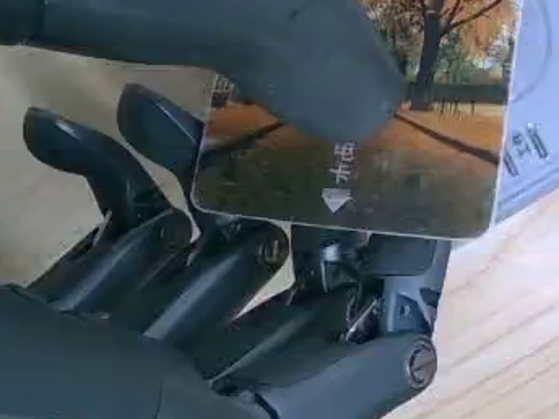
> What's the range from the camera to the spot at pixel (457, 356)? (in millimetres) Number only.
211
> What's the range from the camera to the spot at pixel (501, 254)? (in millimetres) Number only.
201
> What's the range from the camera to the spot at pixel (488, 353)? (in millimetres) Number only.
211
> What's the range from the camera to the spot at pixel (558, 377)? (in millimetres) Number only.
214
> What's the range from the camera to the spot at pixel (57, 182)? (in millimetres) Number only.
208
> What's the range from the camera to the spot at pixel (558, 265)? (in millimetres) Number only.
202
